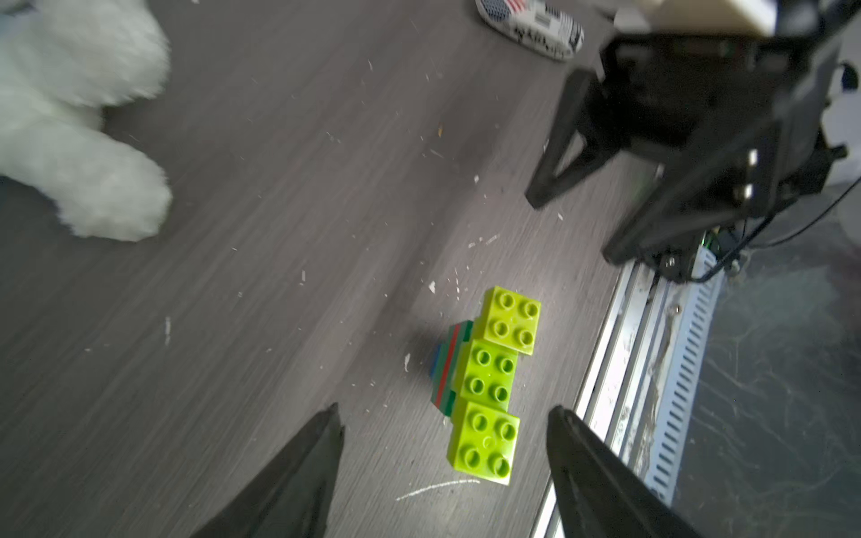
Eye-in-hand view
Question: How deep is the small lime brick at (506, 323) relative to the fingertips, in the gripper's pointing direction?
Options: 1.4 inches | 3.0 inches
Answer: 3.0 inches

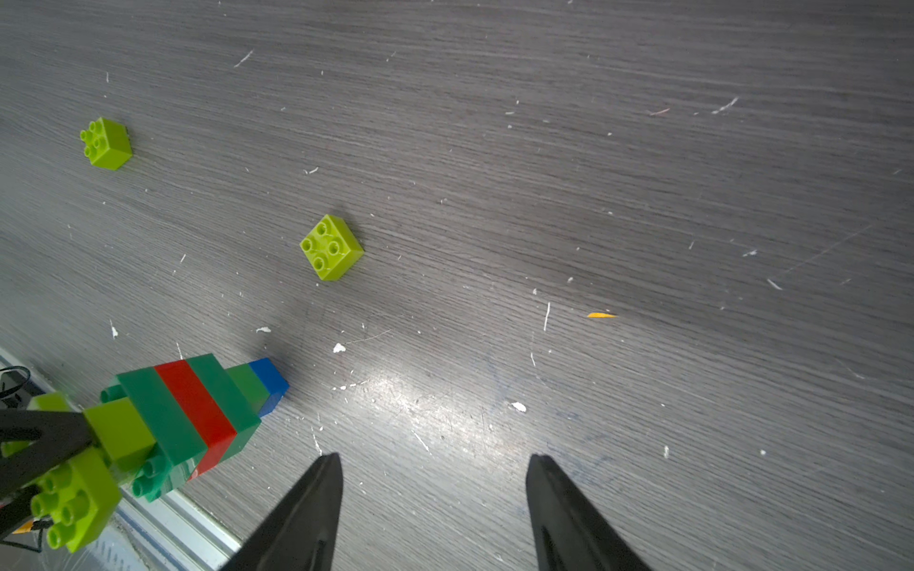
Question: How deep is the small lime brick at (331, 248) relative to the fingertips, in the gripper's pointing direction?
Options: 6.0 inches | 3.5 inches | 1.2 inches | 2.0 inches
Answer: 6.0 inches

